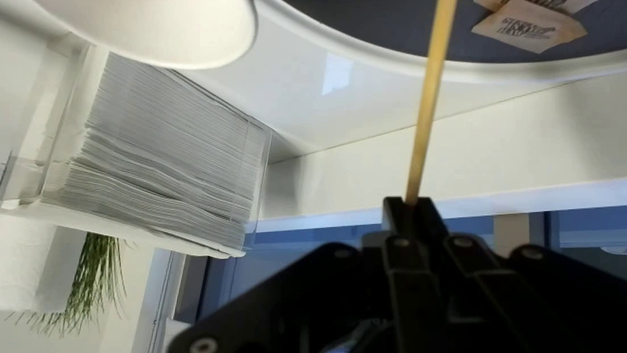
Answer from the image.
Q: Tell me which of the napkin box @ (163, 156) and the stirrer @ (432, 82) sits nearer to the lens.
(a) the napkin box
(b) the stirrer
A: b
